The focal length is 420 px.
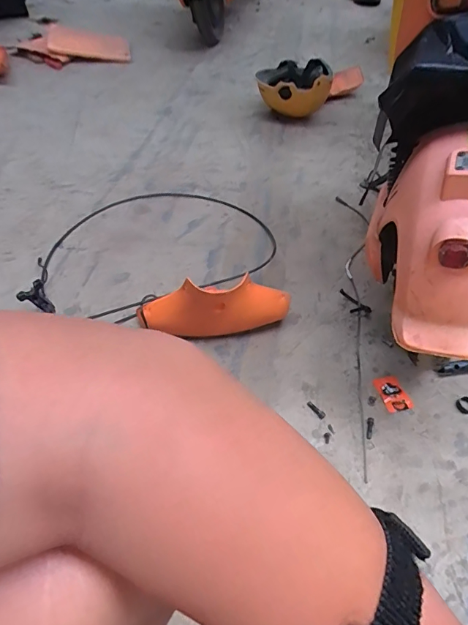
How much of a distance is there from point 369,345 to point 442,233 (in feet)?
1.150

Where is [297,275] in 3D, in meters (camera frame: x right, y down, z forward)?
(0.149, -0.086, 0.970)

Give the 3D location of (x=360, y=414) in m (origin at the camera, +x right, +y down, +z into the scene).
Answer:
(0.224, 0.181, 0.740)

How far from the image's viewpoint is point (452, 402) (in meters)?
0.765

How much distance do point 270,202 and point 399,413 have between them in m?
0.652

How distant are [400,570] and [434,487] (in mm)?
594

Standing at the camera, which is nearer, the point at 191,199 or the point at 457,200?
the point at 457,200

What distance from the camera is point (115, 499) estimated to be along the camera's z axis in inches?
5.12

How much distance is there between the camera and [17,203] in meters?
1.020

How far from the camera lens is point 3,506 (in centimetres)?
11.9

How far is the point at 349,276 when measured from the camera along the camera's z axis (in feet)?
3.172

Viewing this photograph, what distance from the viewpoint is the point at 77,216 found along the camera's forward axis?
1.026m

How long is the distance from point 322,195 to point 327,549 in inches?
44.77

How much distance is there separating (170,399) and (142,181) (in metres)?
1.138

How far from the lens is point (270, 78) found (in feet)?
4.976

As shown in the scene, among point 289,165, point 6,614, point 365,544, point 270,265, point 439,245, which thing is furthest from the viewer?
point 289,165

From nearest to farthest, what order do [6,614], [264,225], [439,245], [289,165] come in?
1. [6,614]
2. [439,245]
3. [264,225]
4. [289,165]

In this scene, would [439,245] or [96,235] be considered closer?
[439,245]

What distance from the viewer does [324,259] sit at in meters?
1.005

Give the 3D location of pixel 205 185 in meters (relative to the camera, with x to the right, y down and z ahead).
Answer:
(-0.082, -0.368, 1.210)

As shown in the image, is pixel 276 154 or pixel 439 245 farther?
pixel 276 154

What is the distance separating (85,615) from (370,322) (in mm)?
814

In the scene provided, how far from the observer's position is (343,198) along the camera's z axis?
1.195m
